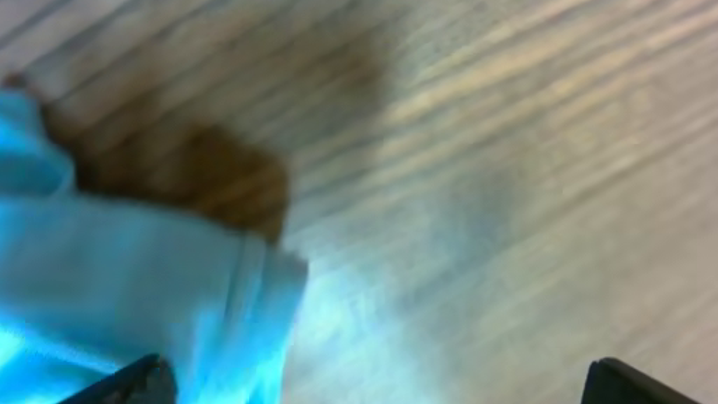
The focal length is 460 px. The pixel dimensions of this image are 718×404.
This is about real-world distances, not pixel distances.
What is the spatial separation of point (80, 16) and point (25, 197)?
49mm

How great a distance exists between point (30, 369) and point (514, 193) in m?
0.157

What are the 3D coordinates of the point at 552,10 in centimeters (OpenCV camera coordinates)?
(6.2, -6.2, 14.4)

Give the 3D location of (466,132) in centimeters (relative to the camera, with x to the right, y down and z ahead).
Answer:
(3.7, -2.4, 15.5)

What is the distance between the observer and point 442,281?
0.179 metres

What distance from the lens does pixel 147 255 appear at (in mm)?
122

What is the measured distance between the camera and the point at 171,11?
0.124m

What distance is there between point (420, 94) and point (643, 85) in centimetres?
8.6

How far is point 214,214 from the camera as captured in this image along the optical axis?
0.487ft

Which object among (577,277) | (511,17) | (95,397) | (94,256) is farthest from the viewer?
(577,277)

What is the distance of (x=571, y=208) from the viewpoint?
0.177 metres

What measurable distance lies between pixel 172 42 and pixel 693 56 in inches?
6.97

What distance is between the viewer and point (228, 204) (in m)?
0.148

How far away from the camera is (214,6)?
0.411ft

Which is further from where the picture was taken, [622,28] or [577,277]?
[577,277]

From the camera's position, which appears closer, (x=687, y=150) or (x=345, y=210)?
(x=345, y=210)

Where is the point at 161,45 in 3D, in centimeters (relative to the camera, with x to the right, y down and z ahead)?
(-5.3, -4.3, 12.6)

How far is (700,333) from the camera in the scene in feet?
0.748

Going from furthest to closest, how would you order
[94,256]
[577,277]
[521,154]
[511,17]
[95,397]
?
[577,277]
[521,154]
[511,17]
[94,256]
[95,397]

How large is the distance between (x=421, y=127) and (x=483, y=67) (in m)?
0.028

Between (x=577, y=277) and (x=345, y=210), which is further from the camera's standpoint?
(x=577, y=277)

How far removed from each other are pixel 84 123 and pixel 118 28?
0.093 ft

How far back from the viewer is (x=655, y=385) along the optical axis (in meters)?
0.074
